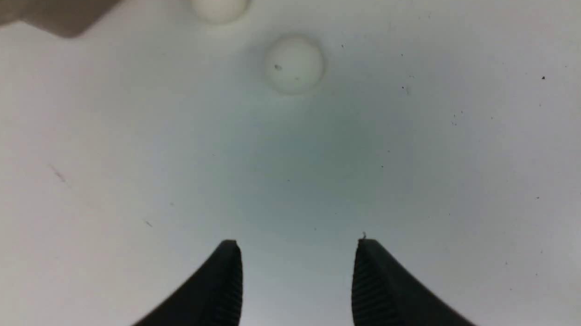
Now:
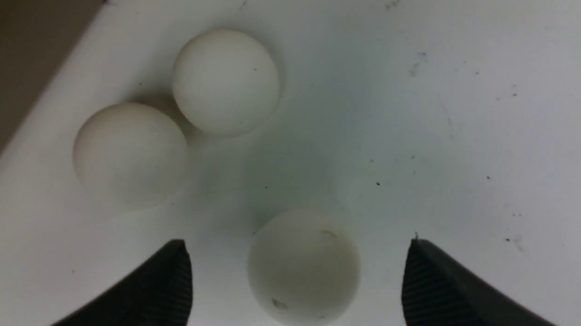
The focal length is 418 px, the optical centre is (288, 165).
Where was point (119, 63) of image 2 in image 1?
out of view
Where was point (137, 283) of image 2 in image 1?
on the gripper
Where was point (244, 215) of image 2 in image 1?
[264, 39]
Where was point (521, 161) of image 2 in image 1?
[423, 44]
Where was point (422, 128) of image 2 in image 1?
[374, 16]
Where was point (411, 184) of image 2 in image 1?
[360, 43]
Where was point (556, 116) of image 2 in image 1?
[449, 26]
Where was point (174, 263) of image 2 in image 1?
on the gripper
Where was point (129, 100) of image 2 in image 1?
out of view
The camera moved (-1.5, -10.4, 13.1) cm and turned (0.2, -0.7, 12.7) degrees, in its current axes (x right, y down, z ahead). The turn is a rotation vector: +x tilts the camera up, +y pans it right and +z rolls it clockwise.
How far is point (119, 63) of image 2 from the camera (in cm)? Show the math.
In image 1: out of view, so can't triangulate
Depth ≈ 18.4 cm
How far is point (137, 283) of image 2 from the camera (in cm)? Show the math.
In image 1: it moves with the camera, so can't triangulate
Depth ≈ 9.0 cm
